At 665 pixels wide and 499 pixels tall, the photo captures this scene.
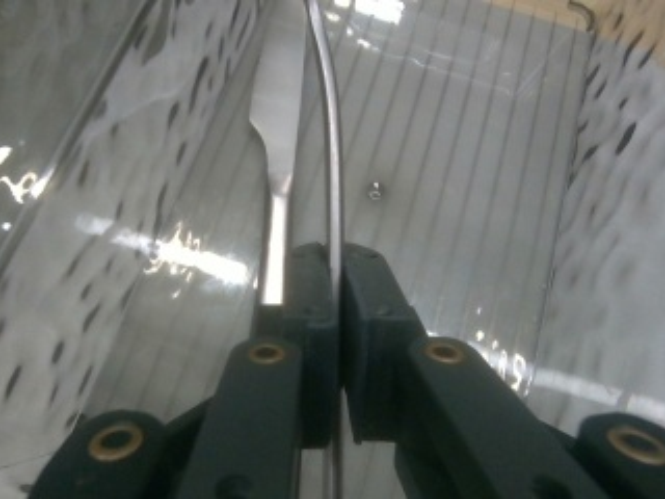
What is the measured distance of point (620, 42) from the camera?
0.19 meters

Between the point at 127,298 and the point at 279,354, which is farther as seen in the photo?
the point at 127,298

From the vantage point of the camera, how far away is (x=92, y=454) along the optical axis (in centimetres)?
5.0

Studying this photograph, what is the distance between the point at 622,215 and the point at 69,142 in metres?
0.16

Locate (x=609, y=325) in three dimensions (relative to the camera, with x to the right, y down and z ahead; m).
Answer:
(0.082, 0.023, 0.142)

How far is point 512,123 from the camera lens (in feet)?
0.66

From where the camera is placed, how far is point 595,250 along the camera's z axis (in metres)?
0.16

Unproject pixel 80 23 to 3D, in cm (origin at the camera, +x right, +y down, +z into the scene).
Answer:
(-9.1, -8.2, 15.5)

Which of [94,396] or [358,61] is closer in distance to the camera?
[94,396]

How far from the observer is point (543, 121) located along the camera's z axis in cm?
20.4

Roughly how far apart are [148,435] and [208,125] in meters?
0.15

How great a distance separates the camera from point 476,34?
0.21 metres

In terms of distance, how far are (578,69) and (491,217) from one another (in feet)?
0.28

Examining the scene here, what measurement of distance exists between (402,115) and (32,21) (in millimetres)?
141

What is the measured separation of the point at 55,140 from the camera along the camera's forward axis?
162 millimetres

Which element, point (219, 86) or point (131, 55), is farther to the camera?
point (219, 86)

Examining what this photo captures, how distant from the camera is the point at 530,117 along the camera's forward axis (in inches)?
8.04
